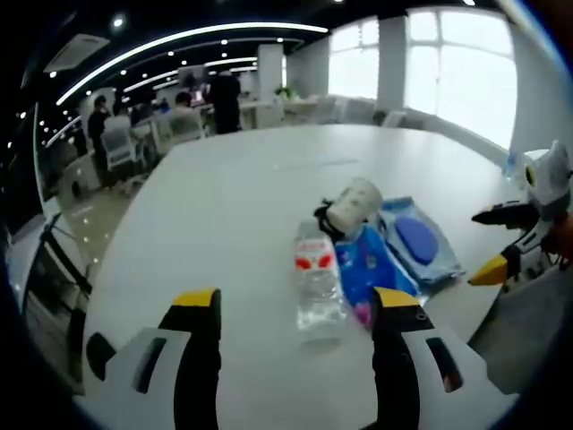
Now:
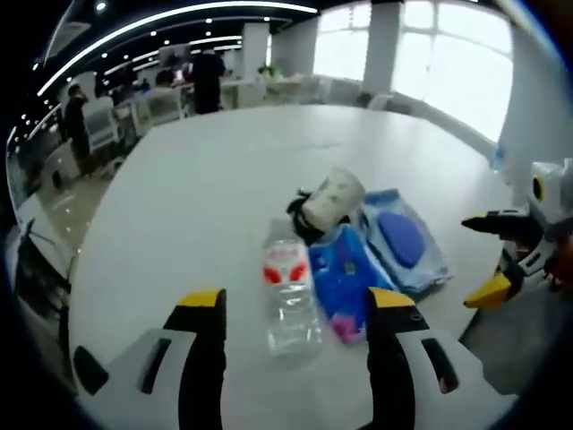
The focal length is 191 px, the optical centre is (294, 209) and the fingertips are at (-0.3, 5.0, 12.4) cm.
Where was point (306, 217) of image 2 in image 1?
[330, 220]
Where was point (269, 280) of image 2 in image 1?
[301, 268]
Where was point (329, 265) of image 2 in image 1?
[352, 260]
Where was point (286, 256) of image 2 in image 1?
[315, 248]
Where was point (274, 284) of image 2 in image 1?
[305, 270]
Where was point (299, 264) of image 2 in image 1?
[327, 255]
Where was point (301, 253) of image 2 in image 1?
[328, 247]
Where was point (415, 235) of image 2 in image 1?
[429, 236]
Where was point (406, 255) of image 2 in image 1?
[422, 254]
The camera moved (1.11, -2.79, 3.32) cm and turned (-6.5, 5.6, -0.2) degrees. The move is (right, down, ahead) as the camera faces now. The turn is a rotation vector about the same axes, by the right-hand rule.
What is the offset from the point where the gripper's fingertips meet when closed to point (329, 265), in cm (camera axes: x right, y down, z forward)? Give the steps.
Same point in image 1: (352, 260)
Lens distortion: small
With the camera's turn undone = (352, 260) rotated by (6.5, -5.6, 0.2) degrees = (331, 237)
Parallax in y = 237 - 265 = -28 px
Pixels from centre = 237 - 209 = 28 px
Depth = (focal length * move down - pixels from centre * move ahead) / parallax = (191 * (-2.79) - 28 * 3.32) / (-28) = (-532.89 - 92.96) / (-28) = -625.85 / (-28) = 22.4 cm
Right of the camera ≈ 4.2 cm
Down from the camera ≈ 6.8 cm
Offset = (right, down, depth) - fingertips = (4.2, 6.8, 22.4) - (-0.3, 5.0, 12.4) = (4.5, 1.8, 10.0) cm
Between the fingers? no
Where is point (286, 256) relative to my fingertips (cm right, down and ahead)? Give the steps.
Same point in image 1: (315, 248)
Lens distortion: small
With the camera's turn undone = (315, 248) rotated by (6.5, -5.6, 0.2) degrees = (296, 226)
Parallax in y = 226 - 256 = -30 px
Pixels from centre = 226 - 209 = 17 px
Depth = (focal length * move down - pixels from centre * move ahead) / parallax = (191 * (-2.79) - 17 * 3.32) / (-30) = (-532.89 - 56.44) / (-30) = -589.33 / (-30) = 19.6 cm
Right of the camera = (x - centre x) * depth / focal length = (286 - 294) * 19.6 / 191 = -0.8 cm
Down from the camera = (y - centre y) * depth / focal length = (256 - 209) * 19.6 / 191 = 4.8 cm
Offset = (right, down, depth) - fingertips = (-0.8, 4.8, 19.6) - (-0.3, 5.0, 12.4) = (-0.5, -0.2, 7.2) cm
Between the fingers? no
